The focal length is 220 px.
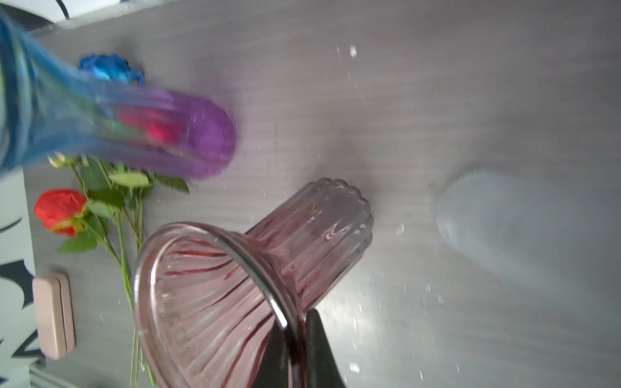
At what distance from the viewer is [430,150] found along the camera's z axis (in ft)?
0.82

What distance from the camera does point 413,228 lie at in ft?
0.86

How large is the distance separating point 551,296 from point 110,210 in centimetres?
64.7

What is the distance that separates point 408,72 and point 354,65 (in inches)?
2.47

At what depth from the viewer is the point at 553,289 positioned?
0.745 feet

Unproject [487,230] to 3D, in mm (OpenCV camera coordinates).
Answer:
(206, 36, 240)

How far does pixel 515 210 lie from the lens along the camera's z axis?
231 mm

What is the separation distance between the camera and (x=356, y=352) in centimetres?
29.7

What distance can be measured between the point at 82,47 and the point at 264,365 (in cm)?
61.8

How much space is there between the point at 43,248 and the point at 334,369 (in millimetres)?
744

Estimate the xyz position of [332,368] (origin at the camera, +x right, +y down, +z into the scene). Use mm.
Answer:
(9, 46, 63)

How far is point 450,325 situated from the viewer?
0.26 meters

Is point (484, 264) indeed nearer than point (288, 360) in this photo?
No

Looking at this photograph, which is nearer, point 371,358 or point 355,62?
point 355,62

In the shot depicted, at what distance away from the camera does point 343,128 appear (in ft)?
0.91

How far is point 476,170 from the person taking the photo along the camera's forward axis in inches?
9.43

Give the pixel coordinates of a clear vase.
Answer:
(497, 222)
